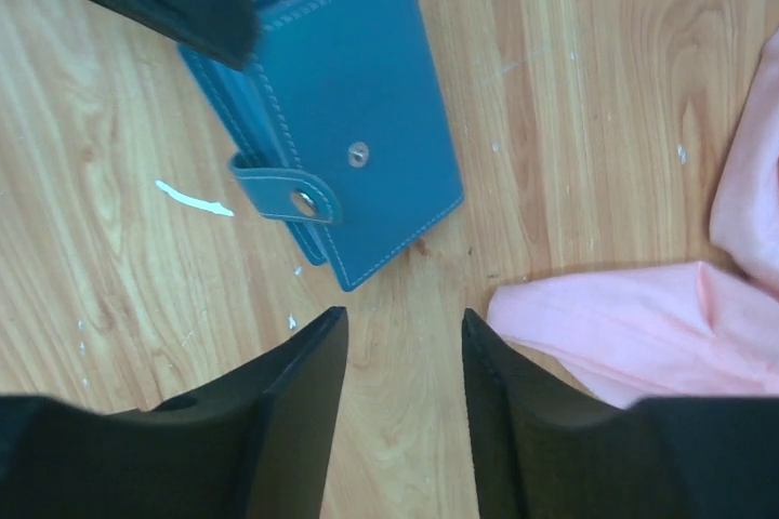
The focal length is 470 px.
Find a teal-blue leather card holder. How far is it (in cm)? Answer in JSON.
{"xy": [351, 129], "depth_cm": 15.2}
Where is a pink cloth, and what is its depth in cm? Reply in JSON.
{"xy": [667, 330], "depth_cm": 25.7}
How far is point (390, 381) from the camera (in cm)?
24.3
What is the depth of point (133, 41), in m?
0.187
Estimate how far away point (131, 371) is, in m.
0.218
